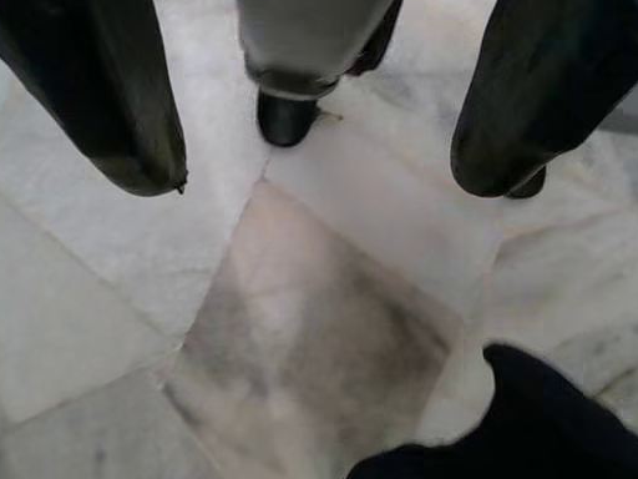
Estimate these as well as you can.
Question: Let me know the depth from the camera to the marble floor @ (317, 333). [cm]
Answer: 60.5 centimetres

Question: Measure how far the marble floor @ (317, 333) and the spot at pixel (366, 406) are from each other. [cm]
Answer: 10.7 centimetres

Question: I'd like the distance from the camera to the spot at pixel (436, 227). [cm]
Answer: 60.7 centimetres

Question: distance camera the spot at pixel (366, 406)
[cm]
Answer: 61.3 centimetres

